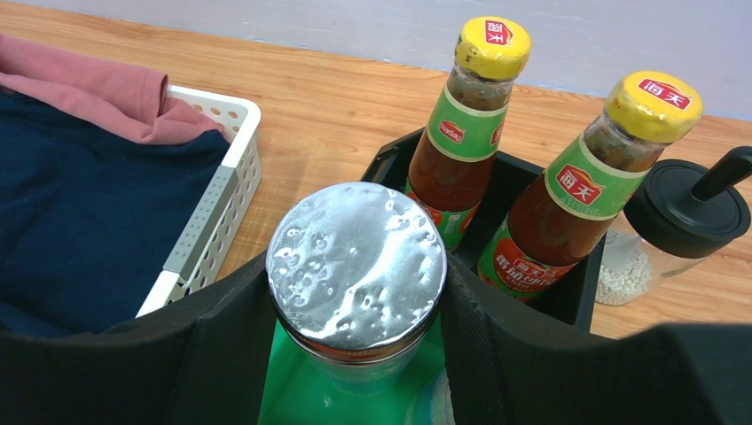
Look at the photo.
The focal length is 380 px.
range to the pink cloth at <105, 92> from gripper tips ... 0.266 m.
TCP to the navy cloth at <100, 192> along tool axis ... 0.104 m.
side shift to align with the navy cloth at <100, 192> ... 0.190 m to the left.
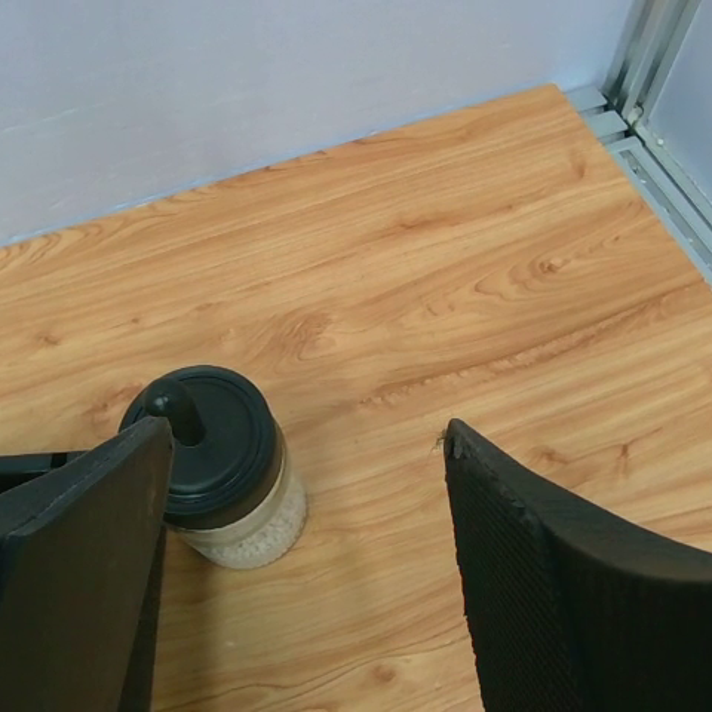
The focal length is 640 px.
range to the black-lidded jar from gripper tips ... 0.101 m.
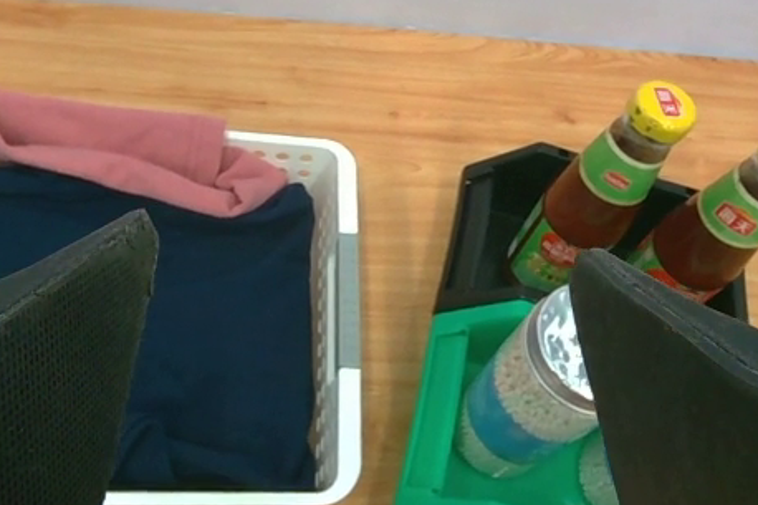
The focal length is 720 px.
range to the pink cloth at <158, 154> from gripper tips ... 0.297 m.
